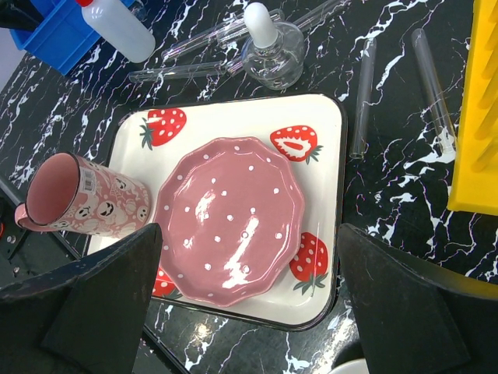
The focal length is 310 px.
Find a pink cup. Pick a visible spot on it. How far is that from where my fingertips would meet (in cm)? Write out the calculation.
Where the fingertips would meet: pixel (248, 230), depth ≈ 14.9 cm
Pink cup: pixel (76, 195), depth ≈ 31.6 cm
Forward = object depth − fingertip depth = 31.6 − 14.9 = 16.7 cm
Right of the fingertips ≈ -18.2 cm
Down from the fingertips ≈ -1.4 cm
Distance = √(forward² + right² + down²) = √(16.7² + (-18.2)² + (-1.4)²) = 24.7 cm
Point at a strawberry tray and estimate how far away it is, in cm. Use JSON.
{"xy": [303, 126], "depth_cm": 36.6}
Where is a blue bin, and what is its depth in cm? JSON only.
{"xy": [63, 38], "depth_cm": 54.5}
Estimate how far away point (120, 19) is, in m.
0.453
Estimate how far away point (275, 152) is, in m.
0.346
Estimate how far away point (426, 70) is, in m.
0.324
